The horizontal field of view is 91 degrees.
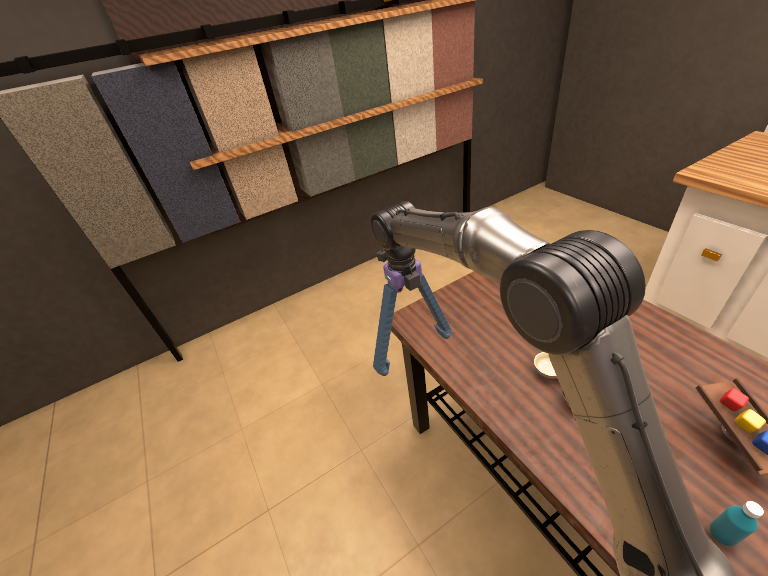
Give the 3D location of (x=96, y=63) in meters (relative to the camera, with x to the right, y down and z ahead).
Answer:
(-1.489, -1.163, 1.934)

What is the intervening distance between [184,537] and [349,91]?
2643 millimetres

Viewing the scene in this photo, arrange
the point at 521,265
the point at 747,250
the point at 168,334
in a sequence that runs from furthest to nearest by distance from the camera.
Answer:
1. the point at 168,334
2. the point at 747,250
3. the point at 521,265

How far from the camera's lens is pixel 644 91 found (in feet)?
9.899

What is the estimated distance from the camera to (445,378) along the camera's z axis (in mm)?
1388

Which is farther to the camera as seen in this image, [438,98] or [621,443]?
[438,98]

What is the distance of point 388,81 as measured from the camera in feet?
8.056

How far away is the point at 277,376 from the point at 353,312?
0.768m

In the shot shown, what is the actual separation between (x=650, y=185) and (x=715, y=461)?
2968mm

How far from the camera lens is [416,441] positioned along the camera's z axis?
6.904 feet

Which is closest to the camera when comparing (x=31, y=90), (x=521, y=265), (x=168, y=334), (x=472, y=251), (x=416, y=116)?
(x=521, y=265)

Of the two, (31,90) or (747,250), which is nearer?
(31,90)

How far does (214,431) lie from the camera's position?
7.608ft

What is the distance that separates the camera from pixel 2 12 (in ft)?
5.561

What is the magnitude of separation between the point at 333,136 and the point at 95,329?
2.095 m

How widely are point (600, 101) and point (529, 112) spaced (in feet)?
2.016

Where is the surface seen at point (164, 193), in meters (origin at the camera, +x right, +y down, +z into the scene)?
(-1.226, -0.528, 2.085)

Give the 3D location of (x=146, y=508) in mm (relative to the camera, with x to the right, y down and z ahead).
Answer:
(-1274, 1183, 2004)

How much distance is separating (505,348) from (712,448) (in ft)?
2.134

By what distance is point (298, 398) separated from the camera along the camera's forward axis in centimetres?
243.1

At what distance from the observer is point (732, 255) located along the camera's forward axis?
1972 millimetres

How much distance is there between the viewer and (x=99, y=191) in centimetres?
192.7

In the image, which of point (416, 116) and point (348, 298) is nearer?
point (416, 116)
